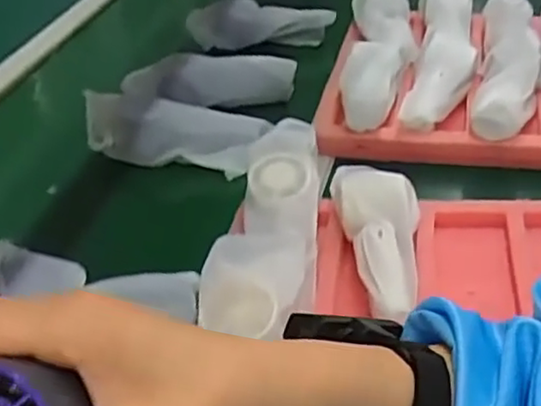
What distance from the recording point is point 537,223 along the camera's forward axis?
1.910 feet

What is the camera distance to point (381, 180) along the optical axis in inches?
22.20

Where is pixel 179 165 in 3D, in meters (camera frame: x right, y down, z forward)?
(-0.094, -0.039, 0.743)

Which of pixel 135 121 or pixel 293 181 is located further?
pixel 135 121

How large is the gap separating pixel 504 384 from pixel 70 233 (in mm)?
520

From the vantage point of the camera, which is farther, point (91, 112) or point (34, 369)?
point (91, 112)

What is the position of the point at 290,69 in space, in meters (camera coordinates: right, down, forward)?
(0.026, -0.157, 0.804)

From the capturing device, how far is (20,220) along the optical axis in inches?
28.23

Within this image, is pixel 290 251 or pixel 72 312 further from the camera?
pixel 290 251

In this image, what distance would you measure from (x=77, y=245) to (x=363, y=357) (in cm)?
47.9

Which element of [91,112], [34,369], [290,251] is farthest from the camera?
[91,112]

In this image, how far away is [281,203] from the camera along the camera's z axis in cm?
56.2

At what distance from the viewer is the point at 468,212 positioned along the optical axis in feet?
1.955

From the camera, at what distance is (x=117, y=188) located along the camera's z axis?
74.8 cm

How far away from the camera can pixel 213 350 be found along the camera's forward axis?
0.860ft

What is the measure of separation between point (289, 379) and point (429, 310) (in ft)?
0.501

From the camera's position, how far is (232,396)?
255 mm

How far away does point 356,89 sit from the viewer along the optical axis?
2.234ft

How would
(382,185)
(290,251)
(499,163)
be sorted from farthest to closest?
(499,163), (382,185), (290,251)

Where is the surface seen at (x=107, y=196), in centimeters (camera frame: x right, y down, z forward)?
(-16.8, -0.6, 74.6)

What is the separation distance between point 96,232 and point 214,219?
0.123 metres

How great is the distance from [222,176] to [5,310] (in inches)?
19.33

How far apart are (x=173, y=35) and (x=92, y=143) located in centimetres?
130.0
